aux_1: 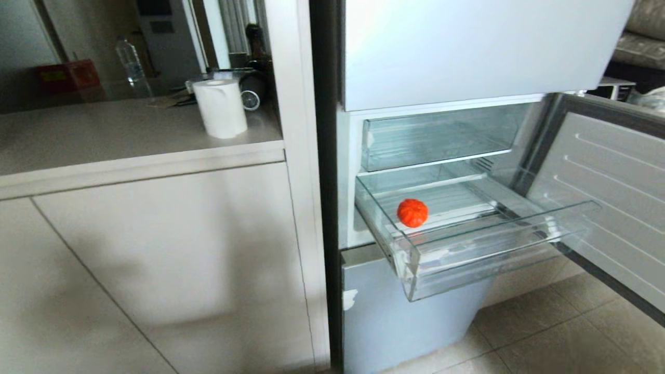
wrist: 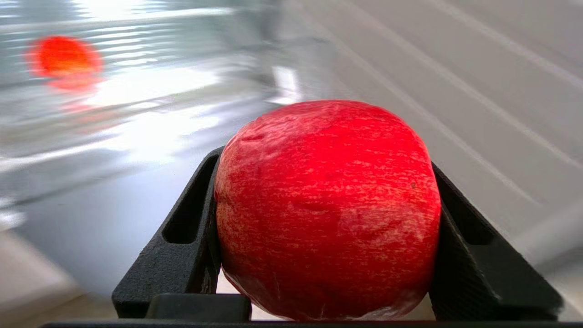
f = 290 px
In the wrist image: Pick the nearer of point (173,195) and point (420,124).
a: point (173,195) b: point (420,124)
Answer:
b
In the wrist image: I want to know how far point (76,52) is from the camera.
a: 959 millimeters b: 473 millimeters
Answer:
b
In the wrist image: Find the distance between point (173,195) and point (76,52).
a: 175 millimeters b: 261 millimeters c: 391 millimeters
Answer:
c
